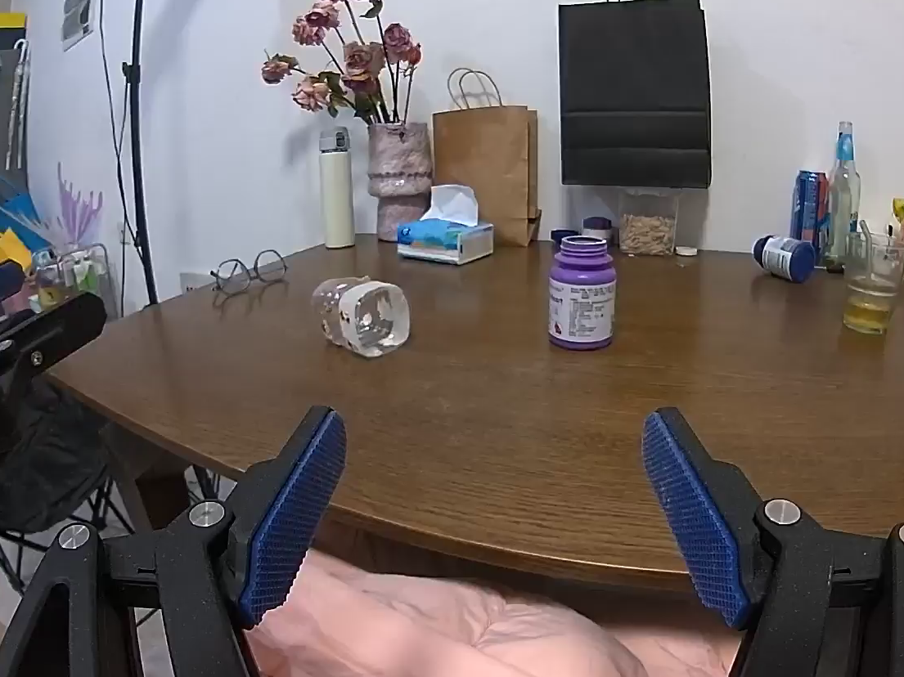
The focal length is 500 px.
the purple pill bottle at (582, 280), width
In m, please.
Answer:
~0.060m
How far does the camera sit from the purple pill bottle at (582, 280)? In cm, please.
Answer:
~44.7cm
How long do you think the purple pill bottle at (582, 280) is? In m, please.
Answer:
~0.105m
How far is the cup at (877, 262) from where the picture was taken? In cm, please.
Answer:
~45.0cm
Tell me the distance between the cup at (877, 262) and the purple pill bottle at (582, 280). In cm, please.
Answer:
~35.5cm
